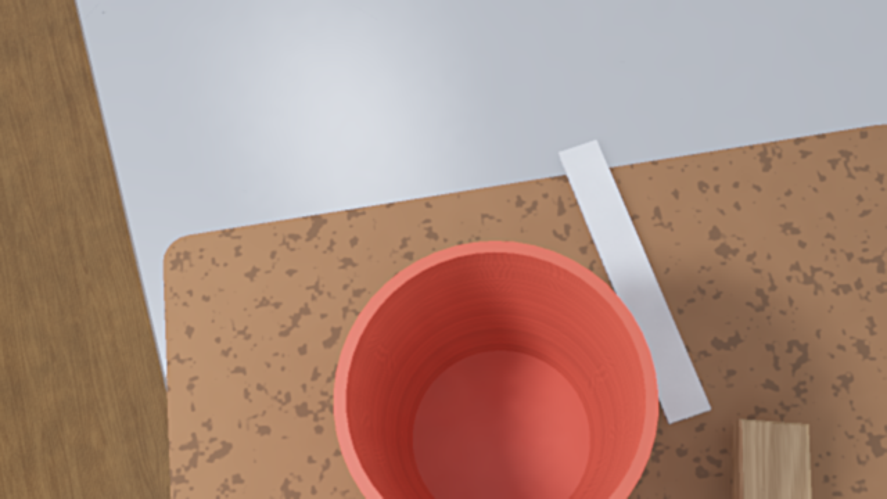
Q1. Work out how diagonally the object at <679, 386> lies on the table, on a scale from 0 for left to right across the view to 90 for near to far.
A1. Roughly 72 degrees.

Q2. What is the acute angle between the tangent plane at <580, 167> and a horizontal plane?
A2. Roughly 0 degrees.

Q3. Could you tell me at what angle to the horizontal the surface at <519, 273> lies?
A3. Roughly 86 degrees.

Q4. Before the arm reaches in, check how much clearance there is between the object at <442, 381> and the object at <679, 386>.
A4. Roughly 0.032 meters.

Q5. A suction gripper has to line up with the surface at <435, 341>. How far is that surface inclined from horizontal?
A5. Roughly 78 degrees.

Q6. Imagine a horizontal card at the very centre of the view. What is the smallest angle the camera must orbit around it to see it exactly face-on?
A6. Roughly 21 degrees.

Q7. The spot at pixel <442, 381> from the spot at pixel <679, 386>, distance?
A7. Roughly 0.120 meters.

